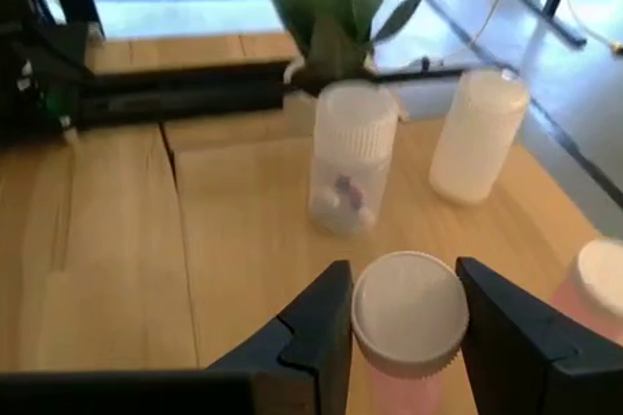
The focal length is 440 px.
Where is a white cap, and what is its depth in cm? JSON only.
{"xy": [411, 316], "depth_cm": 9.1}
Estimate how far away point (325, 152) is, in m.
0.179
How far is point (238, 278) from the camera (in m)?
0.182
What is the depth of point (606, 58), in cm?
266.7
